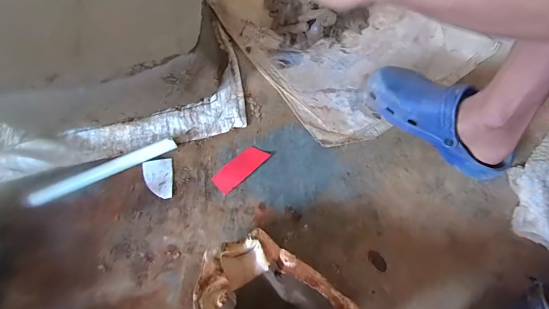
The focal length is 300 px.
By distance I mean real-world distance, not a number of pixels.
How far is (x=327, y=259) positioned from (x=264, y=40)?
48.8 centimetres

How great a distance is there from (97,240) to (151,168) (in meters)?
0.147

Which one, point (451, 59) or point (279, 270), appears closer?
point (279, 270)

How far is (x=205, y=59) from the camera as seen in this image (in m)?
0.519

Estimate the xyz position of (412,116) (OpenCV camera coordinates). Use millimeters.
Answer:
(235, -65, 508)

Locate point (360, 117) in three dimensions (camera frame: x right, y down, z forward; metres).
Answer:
(0.167, -0.072, 0.578)

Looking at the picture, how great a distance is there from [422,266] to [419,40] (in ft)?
1.538

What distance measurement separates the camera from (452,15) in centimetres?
35.6

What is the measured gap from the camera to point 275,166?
0.548 meters

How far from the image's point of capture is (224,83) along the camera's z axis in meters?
0.630

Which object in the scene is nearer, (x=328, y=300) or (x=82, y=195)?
(x=328, y=300)

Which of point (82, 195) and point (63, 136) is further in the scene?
point (63, 136)

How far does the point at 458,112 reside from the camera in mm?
466

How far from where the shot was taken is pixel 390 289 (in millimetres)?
454

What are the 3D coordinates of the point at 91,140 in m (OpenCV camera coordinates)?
(-0.362, -0.028, 0.588)

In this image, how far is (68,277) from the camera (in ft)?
1.550

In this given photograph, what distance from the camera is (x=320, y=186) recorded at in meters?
0.525

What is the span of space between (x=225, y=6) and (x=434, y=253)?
696 millimetres

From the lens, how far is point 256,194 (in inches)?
20.76

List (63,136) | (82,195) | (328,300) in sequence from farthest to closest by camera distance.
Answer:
1. (63,136)
2. (82,195)
3. (328,300)

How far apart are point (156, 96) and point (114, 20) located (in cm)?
13.9

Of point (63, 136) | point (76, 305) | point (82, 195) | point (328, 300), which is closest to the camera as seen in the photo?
point (328, 300)

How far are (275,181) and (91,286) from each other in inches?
13.18
